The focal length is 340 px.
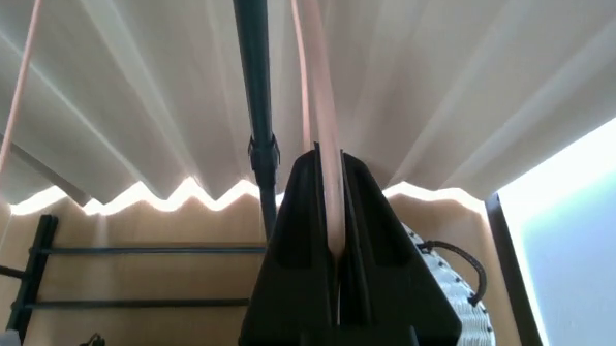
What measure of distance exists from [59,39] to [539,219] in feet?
3.97

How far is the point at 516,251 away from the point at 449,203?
0.25 m

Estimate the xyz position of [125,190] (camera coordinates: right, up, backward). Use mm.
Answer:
(-584, -56, -1058)

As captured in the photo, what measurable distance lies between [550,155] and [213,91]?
89.5 cm

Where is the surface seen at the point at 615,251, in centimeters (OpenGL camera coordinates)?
(70.8, -18.1, -77.1)

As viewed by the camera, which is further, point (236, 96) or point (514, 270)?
point (514, 270)

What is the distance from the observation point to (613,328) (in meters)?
0.78

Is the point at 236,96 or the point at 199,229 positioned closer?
the point at 236,96

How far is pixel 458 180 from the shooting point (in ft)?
3.81

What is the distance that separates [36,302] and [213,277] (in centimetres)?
49.9

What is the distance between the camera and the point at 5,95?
60.4cm

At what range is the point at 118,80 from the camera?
62.3 centimetres

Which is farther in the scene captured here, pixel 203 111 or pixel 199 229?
pixel 199 229

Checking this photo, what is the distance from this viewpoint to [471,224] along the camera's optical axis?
1172mm

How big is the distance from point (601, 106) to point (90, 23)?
104.3 cm

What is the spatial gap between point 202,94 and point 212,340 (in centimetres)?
68.1

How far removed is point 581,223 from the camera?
0.85 m

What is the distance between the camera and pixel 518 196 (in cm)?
106.0

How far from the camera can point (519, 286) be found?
1037 millimetres

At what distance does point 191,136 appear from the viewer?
0.87 meters

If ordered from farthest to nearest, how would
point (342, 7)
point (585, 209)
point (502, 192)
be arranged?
point (502, 192)
point (585, 209)
point (342, 7)

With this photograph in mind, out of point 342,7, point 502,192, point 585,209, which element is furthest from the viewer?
point 502,192

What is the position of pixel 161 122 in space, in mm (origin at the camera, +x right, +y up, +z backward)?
(-347, 120, -790)
